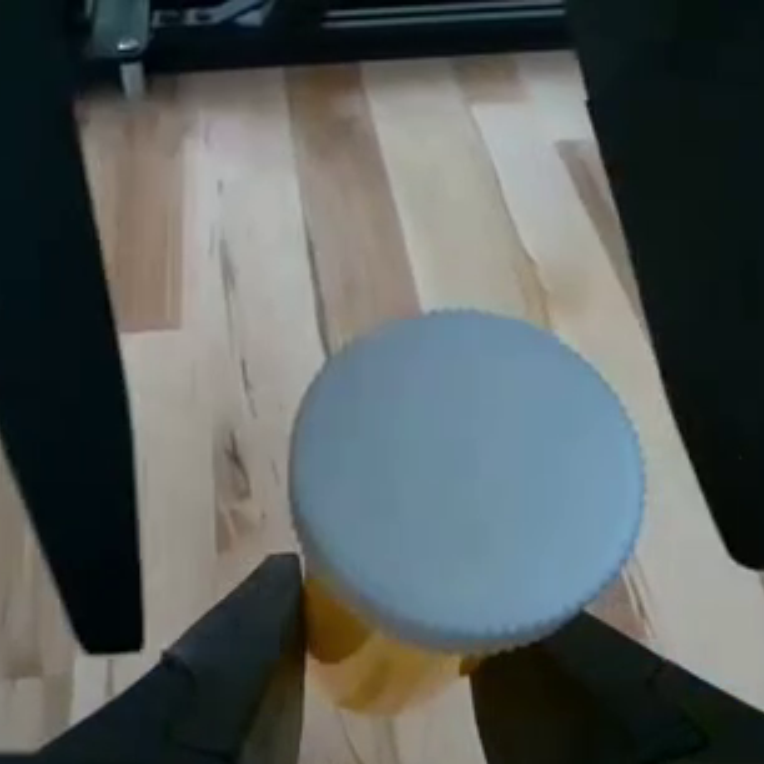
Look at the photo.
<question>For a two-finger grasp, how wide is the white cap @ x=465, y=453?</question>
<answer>Somewhere near 2.8cm.</answer>
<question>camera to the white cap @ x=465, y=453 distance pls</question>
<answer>Around 6.5cm.</answer>
